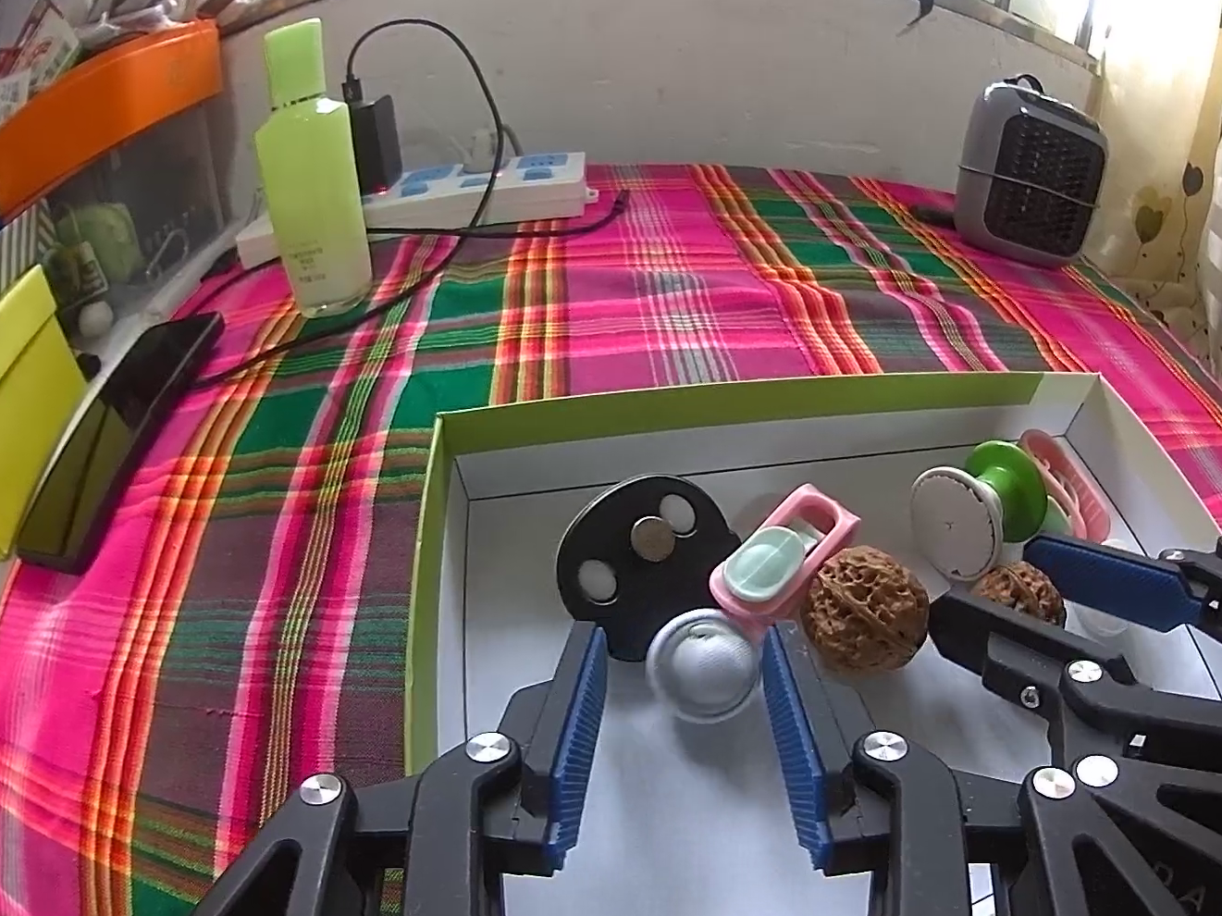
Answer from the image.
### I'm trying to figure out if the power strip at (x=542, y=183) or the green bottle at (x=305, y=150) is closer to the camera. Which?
The green bottle.

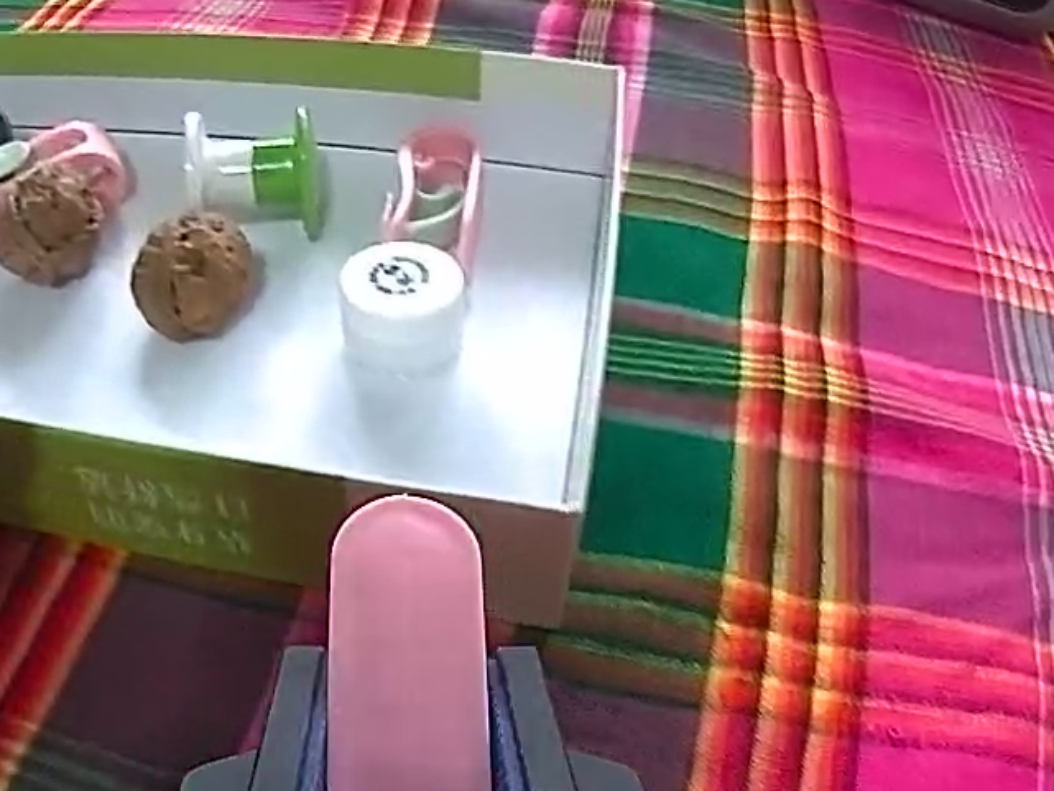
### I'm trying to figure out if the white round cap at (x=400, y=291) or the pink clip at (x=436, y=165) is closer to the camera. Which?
The white round cap.

